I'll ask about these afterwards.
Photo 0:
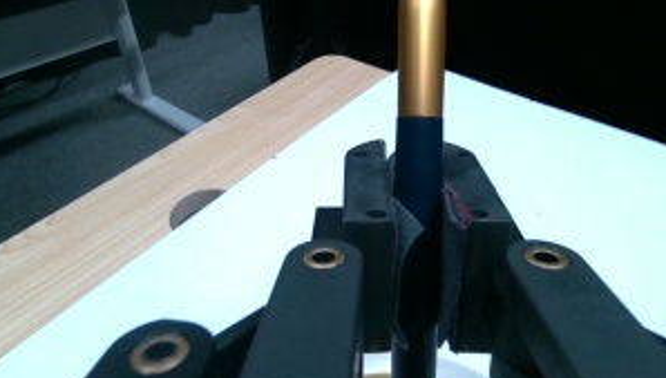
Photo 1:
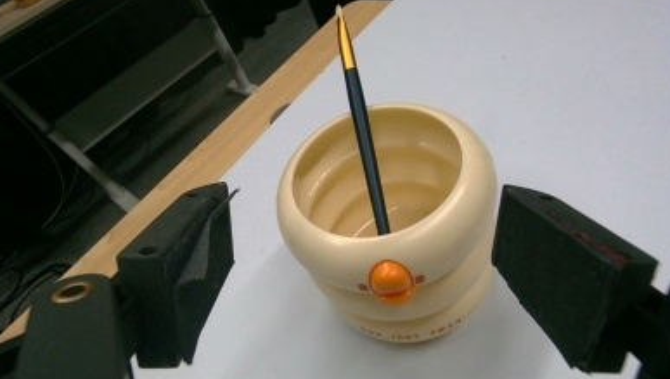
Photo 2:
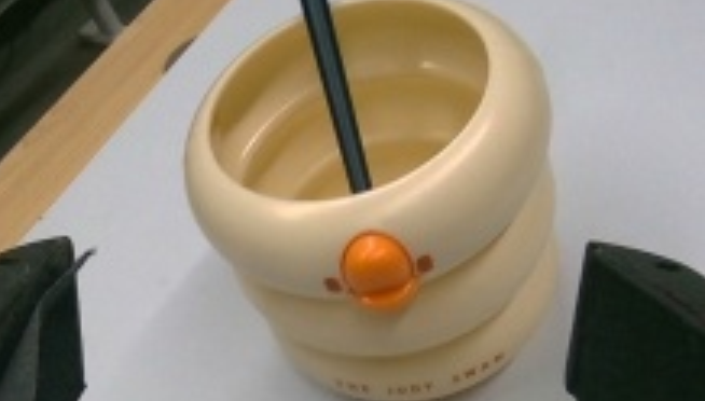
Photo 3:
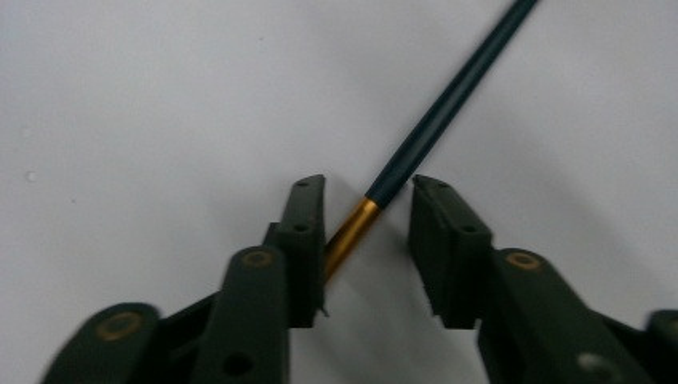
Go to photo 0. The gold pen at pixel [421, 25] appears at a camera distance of 0.09 m.
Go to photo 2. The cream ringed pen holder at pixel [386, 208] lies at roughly 0.17 m from the camera.
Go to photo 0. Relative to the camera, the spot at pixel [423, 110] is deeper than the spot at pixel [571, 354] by 0.04 m.
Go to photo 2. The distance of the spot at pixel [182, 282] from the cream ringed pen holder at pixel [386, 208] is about 0.16 m.
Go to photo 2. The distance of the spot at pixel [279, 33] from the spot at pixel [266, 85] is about 0.02 m.
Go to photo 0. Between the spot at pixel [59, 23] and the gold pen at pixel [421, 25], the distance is 1.64 m.
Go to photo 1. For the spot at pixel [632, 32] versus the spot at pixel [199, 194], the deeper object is the spot at pixel [632, 32].
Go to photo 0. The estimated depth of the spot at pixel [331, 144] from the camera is 0.36 m.
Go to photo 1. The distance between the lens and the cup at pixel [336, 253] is 0.15 m.
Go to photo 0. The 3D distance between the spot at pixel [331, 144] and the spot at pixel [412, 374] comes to 0.28 m.
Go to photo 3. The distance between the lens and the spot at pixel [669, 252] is 0.10 m.
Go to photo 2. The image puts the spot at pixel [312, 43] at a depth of 0.21 m.
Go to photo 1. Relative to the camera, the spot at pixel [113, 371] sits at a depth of 0.05 m.
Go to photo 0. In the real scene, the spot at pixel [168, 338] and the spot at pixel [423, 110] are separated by 0.06 m, point to point.
